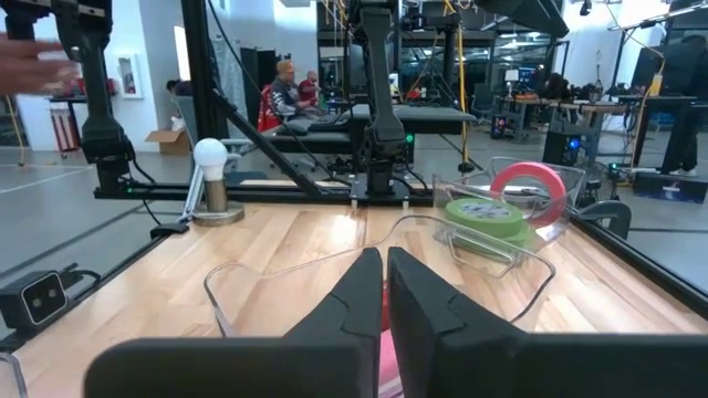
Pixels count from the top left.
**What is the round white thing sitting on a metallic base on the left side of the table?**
It looks like a white light bulb on a metallic base.

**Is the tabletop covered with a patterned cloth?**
No, it's bare wood.

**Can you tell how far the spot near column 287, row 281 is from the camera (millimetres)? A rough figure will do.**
477 millimetres from the camera.

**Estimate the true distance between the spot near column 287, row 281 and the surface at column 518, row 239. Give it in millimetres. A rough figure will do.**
About 346 millimetres apart.

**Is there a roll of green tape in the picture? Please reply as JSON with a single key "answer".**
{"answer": "yes"}

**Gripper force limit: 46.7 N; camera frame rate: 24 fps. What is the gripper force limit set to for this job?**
46.7 N

